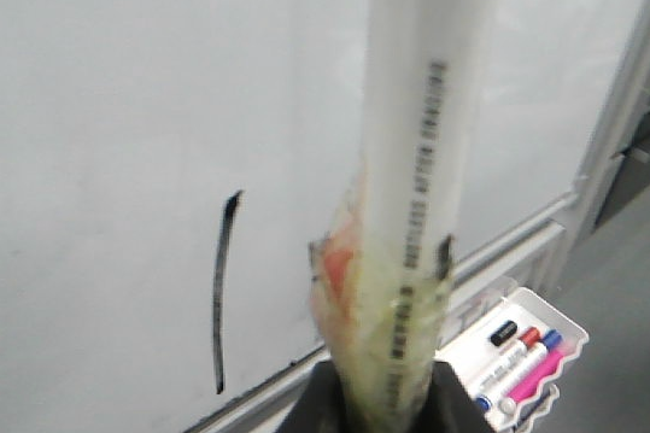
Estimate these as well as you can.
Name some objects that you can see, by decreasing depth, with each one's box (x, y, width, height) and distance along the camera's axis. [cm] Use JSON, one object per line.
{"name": "marker pen", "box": [467, 327, 73, 70], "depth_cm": 59.0}
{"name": "marker pen", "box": [499, 349, 67, 66], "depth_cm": 55.3}
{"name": "marker pen", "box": [475, 329, 87, 83], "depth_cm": 53.0}

